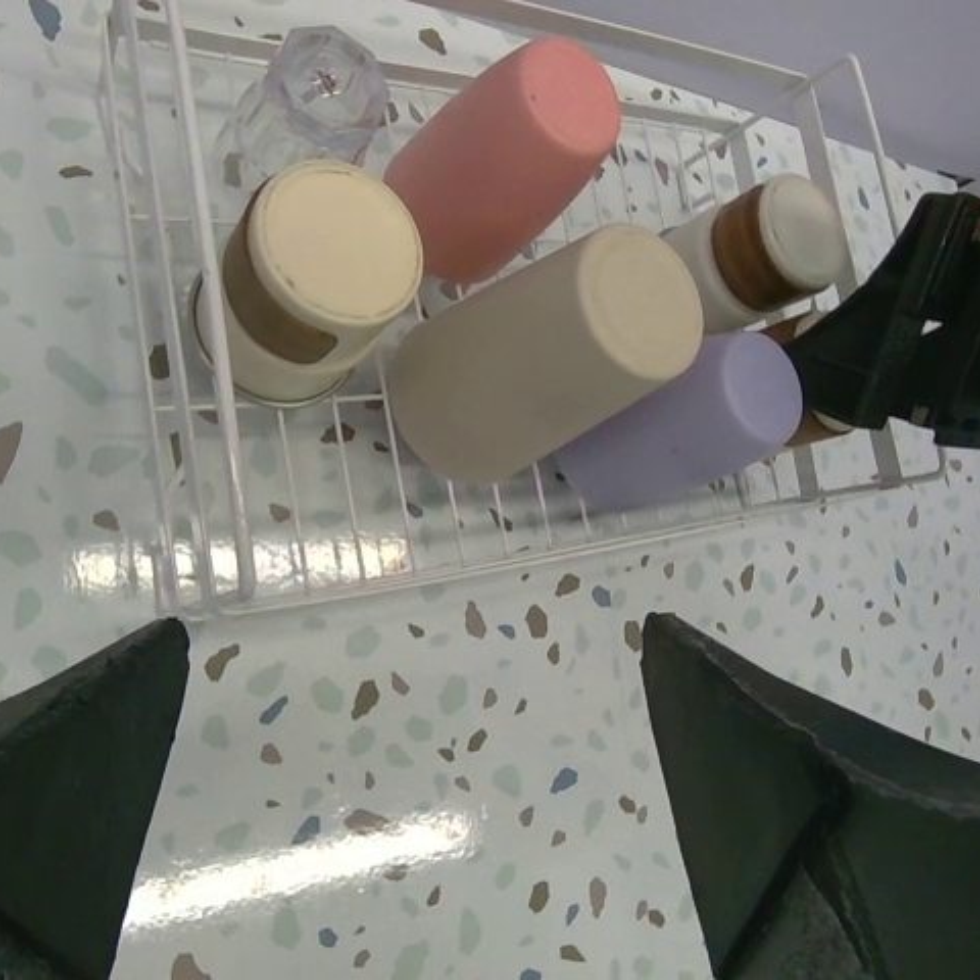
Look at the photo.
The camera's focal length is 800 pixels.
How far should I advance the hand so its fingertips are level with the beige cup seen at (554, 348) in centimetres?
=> 15.1 centimeters
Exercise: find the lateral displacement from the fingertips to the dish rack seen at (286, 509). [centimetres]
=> Left 7.6 centimeters
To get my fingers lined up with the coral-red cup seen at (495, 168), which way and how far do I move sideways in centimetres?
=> Right 2.4 centimeters
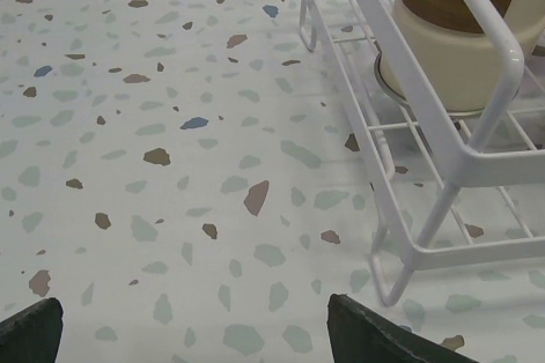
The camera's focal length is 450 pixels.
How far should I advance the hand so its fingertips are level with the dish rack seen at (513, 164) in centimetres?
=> 2.5 centimeters
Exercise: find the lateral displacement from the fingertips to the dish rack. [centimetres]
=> Right 9.8 centimeters
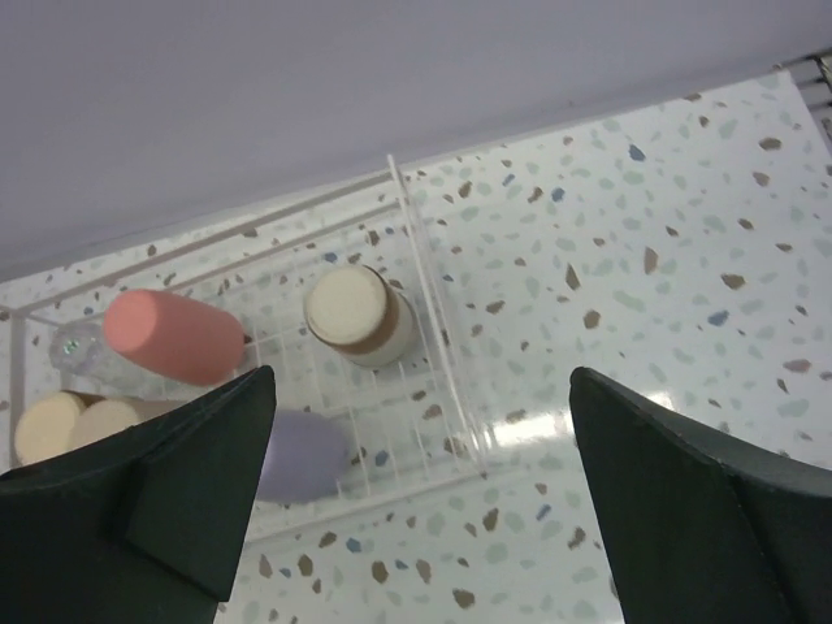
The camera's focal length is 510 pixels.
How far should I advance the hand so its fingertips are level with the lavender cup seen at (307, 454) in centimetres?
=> 8.5 centimeters
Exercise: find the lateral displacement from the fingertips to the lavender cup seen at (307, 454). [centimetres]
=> Left 8.8 centimeters
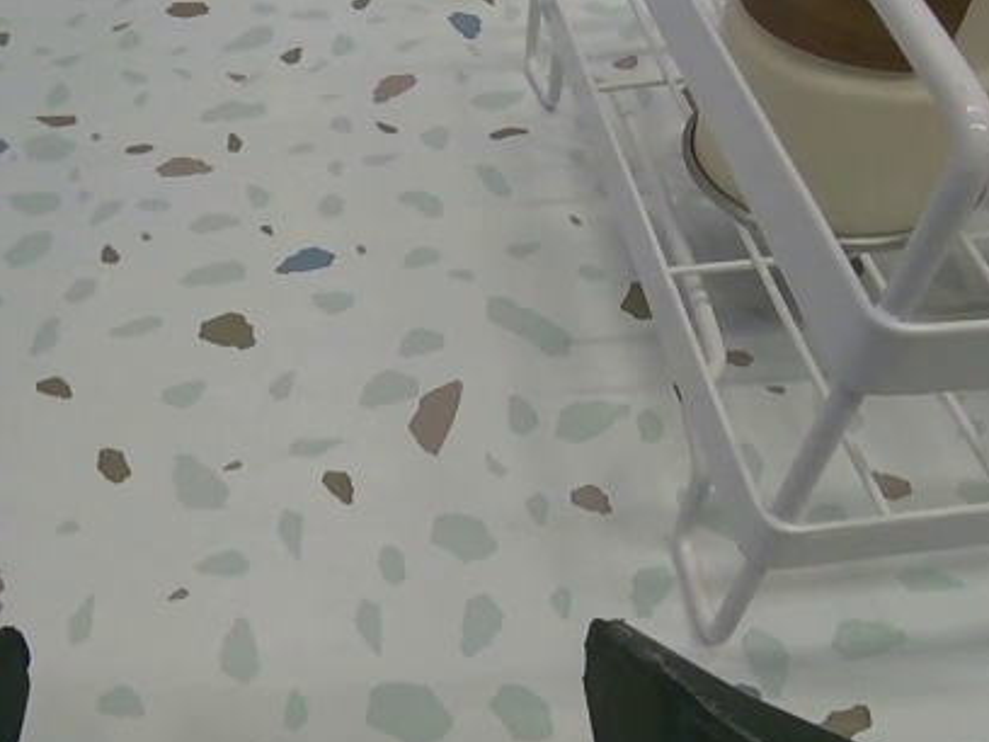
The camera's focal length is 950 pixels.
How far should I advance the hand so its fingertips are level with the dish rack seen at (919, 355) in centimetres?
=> 2.5 centimeters
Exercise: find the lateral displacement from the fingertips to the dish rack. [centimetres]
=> Right 9.0 centimeters
